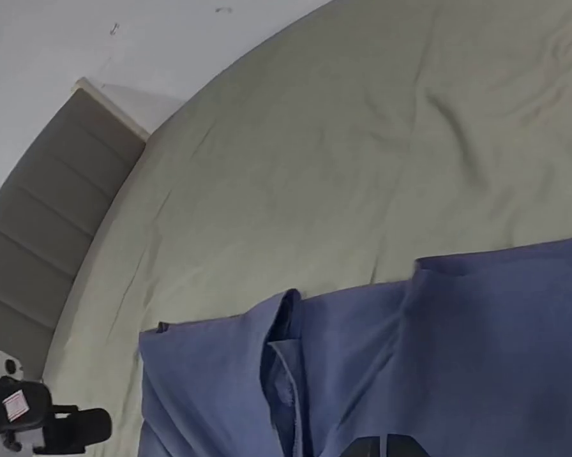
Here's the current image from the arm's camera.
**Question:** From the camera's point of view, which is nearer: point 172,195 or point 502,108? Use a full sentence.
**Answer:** Measured from the camera, the closer of point 172,195 and point 502,108 is point 502,108.

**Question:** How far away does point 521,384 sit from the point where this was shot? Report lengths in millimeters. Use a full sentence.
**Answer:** Point 521,384 has a depth from the camera of 139 mm.

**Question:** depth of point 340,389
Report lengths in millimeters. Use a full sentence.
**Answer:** From the viewpoint of this photo, point 340,389 is 205 mm away.

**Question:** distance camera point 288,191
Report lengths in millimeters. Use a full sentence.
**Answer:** As far as I can tell, point 288,191 is 389 mm from the camera.

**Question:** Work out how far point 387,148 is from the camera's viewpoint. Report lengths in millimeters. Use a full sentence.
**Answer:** The camera's distance to point 387,148 comes out to 323 mm.

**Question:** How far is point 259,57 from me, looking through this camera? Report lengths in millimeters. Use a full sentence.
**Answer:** Measured from the camera, point 259,57 is 933 mm away.

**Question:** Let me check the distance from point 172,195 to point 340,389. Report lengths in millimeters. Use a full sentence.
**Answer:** Going straight from point 172,195 to point 340,389 covers 551 mm.

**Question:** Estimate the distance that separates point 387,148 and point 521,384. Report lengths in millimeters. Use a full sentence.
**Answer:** Going straight from point 387,148 to point 521,384 covers 239 mm.

